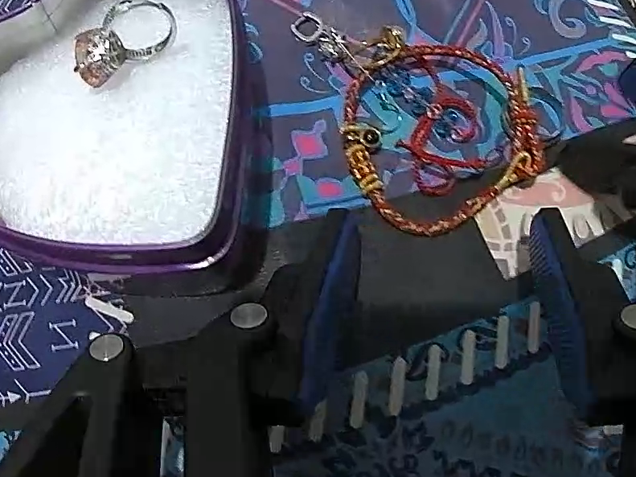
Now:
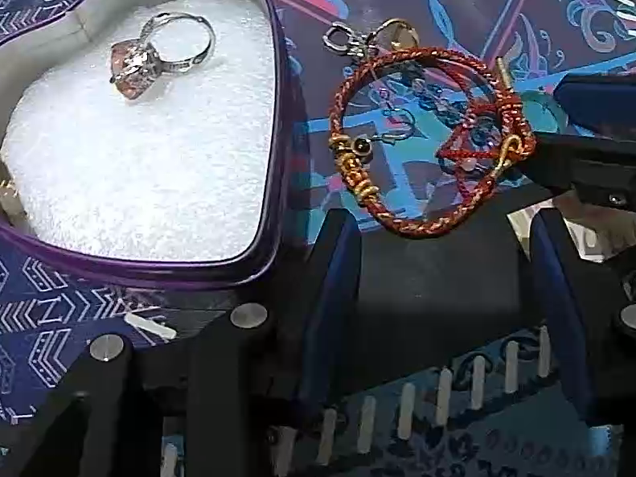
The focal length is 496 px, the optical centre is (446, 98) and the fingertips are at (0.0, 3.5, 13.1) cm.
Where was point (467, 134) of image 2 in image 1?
[431, 124]
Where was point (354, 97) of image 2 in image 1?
[314, 83]
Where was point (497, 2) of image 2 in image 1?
out of view
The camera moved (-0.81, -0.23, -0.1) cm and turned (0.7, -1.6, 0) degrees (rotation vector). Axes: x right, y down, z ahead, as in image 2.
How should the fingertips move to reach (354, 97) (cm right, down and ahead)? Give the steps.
In image 1: (314, 83)
Lens distortion: too large to triangulate
Depth ≈ 15.1 cm
Right of the camera = (x − centre x) × depth ÷ focal length = (354 − 446) × 15.1 ÷ 496 = -2.8 cm
Down from the camera = (y − centre y) × depth ÷ focal length = (97 − 98) × 15.1 ÷ 496 = 0.0 cm
Offset = (right, down, depth) − fingertips = (-2.8, 0.0, 15.1) − (0.0, 3.5, 13.1) = (-2.8, -3.5, 2.0) cm
Between the fingers? no
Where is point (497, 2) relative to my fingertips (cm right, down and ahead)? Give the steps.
In image 1: out of view, so can't triangulate
Depth ≈ 18.3 cm
Right of the camera = (x − centre x) × depth ÷ focal length = (497 − 446) × 18.3 ÷ 496 = 1.9 cm
Down from the camera = (y − centre y) × depth ÷ focal length = (2 − 98) × 18.3 ÷ 496 = -3.5 cm
Offset = (right, down, depth) − fingertips = (1.9, -3.5, 18.3) − (0.0, 3.5, 13.1) = (1.9, -7.0, 5.2) cm
Between the fingers? no
